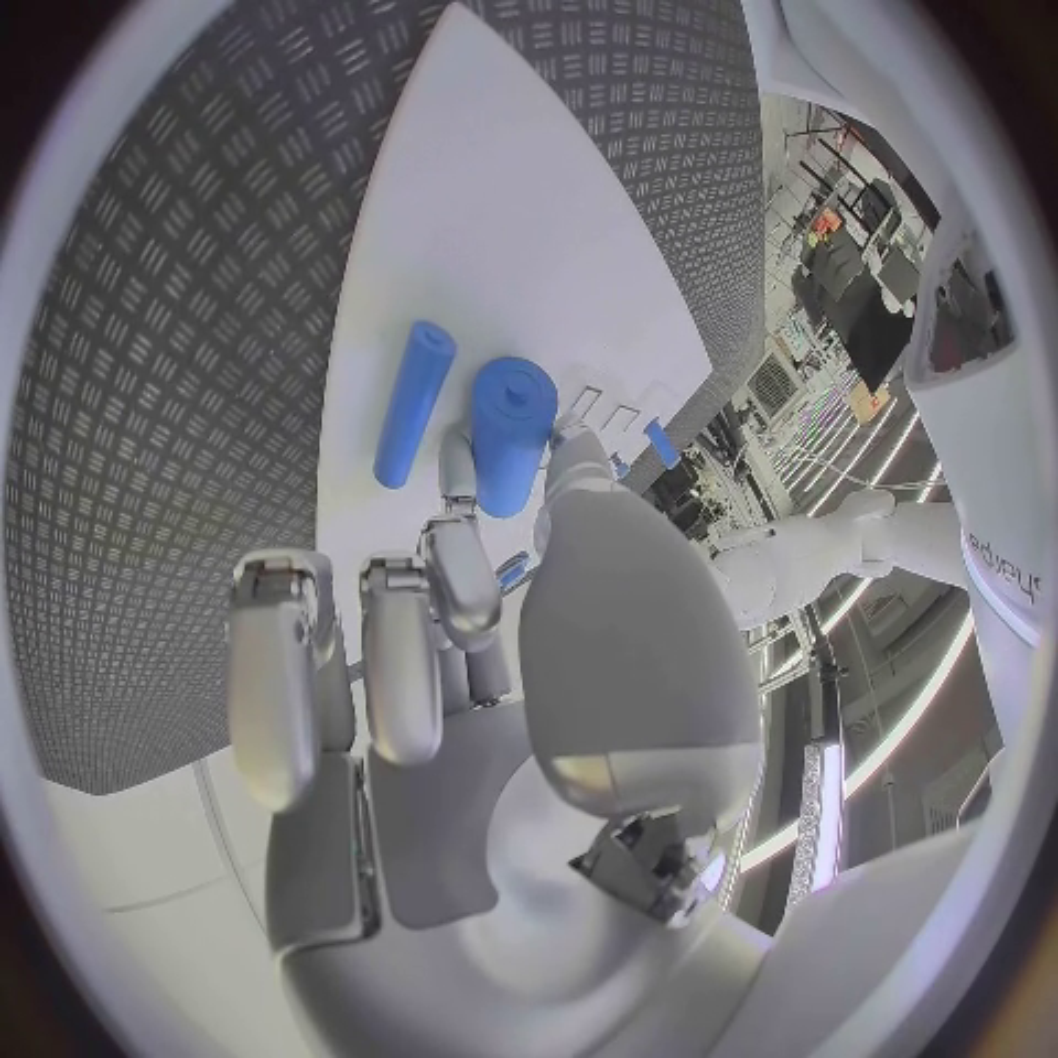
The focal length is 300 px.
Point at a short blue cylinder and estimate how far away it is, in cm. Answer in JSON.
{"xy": [430, 351], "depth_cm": 7.5}
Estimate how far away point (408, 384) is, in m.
0.081
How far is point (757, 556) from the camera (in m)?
0.316
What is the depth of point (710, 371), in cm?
30.2
